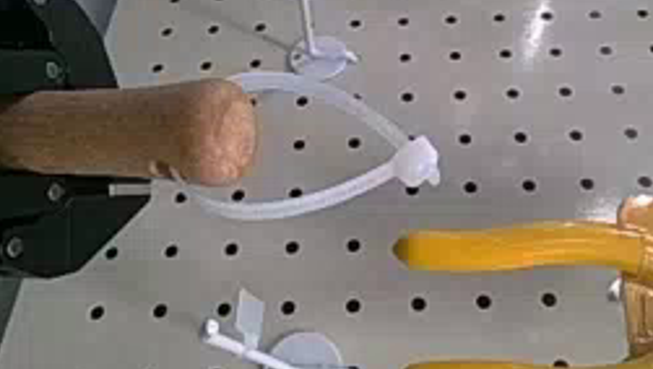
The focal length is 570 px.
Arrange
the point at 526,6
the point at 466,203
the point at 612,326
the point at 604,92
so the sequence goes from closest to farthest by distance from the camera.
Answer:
the point at 612,326
the point at 466,203
the point at 604,92
the point at 526,6

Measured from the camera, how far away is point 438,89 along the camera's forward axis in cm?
30.6

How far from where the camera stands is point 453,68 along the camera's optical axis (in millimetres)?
312

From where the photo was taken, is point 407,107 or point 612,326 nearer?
point 612,326

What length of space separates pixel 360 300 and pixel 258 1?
0.205m

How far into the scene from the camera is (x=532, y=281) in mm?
248

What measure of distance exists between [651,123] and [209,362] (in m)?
0.248

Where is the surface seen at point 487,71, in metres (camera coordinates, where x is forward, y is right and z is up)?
(0.309, 0.091, 0.064)

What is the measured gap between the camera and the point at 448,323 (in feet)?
0.801

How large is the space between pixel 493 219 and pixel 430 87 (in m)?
0.086

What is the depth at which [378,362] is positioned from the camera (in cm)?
24.0

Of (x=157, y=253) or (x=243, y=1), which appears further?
(x=243, y=1)

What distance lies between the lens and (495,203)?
269 millimetres

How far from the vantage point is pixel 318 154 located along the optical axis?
29.4 cm

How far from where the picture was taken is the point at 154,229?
11.18 inches

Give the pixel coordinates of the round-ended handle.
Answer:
(74, 128)

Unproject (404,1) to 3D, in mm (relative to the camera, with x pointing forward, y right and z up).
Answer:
(343, 49, 115)

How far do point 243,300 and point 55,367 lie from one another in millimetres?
120
